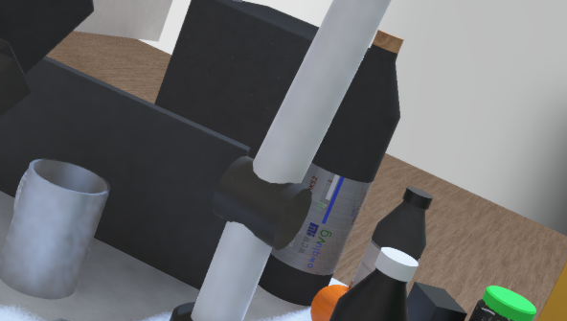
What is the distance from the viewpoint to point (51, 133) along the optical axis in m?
0.826

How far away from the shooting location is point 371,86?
872 mm

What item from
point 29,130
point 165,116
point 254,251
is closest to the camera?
point 254,251

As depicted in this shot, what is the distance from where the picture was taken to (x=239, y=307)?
2.299 ft

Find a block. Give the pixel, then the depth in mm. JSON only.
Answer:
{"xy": [433, 316], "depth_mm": 914}

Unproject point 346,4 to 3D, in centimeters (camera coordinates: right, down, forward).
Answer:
(5.1, -12.7, 67.0)

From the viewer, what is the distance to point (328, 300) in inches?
33.51

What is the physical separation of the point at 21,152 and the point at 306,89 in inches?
13.88

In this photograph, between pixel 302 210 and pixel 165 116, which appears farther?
pixel 165 116

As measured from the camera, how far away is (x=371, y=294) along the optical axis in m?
0.625

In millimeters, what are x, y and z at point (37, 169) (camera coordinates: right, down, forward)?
(-222, 8, 736)

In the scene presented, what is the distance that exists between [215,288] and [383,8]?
0.273 m

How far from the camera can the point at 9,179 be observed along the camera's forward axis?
0.888 meters

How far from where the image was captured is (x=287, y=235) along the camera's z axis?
0.690 meters

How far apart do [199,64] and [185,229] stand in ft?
6.720

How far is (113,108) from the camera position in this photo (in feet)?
2.545

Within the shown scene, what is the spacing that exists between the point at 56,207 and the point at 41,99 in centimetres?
15.8

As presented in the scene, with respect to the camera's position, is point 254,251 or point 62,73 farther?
point 62,73
